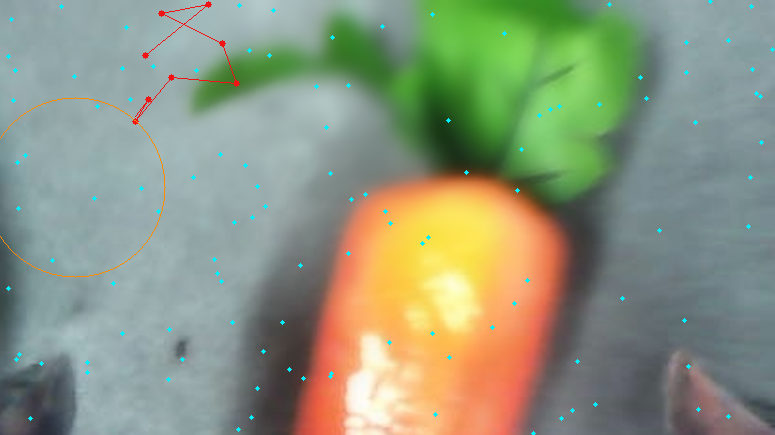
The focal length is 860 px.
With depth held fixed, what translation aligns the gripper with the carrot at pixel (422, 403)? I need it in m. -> Right 0.007 m, down 0.004 m
